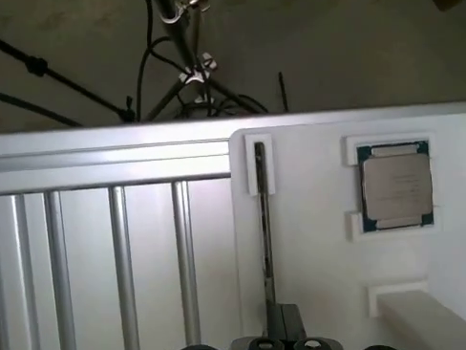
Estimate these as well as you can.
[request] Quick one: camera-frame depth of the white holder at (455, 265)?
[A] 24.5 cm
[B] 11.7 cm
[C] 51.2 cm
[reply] A
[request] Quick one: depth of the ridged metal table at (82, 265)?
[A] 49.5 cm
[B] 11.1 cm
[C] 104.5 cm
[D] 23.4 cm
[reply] D
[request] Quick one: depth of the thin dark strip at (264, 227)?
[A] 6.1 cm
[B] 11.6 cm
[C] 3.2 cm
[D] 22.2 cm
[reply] D
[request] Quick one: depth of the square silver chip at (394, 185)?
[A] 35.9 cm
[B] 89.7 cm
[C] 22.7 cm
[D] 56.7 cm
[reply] C
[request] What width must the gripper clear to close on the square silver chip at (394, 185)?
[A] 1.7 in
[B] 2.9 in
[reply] A
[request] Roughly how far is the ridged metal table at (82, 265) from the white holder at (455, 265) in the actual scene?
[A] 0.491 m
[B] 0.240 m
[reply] B
